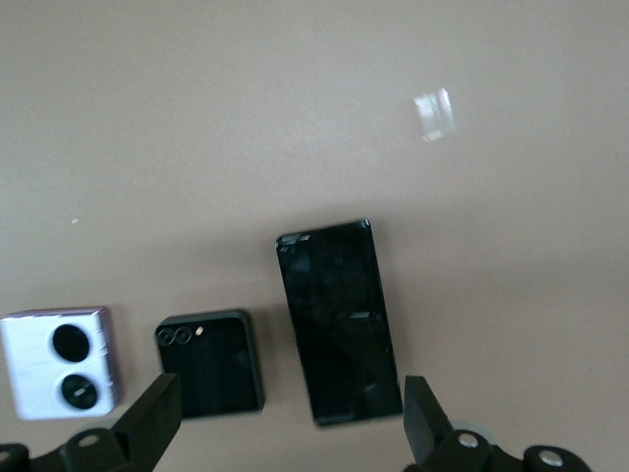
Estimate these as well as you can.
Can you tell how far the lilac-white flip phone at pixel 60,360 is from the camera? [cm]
29.1
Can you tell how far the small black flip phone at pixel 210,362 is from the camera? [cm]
29.1
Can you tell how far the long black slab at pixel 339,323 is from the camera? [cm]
27.8
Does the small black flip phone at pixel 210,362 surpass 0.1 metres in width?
No.
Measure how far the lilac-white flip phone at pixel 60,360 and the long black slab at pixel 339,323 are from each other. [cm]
21.7
